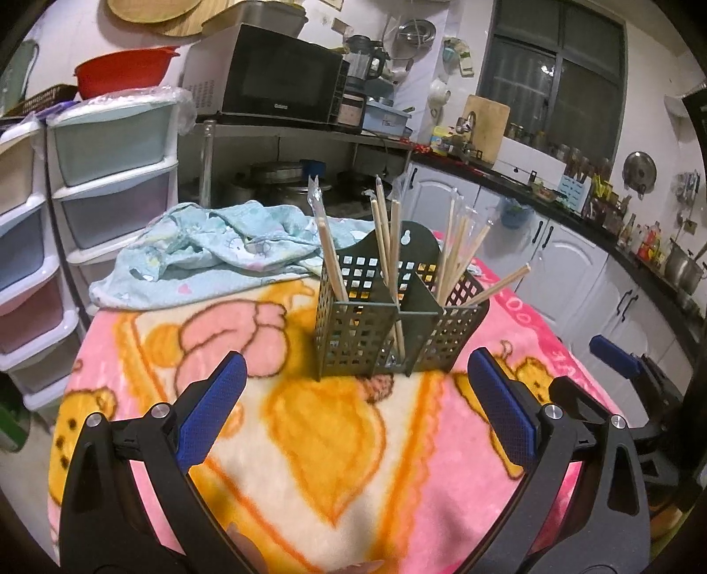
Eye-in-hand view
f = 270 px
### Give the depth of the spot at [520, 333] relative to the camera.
around 40.7 cm

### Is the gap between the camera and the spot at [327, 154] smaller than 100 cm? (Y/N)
N

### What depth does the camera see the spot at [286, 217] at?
around 49.2 cm

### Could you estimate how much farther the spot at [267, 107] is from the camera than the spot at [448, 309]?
around 34.1 cm

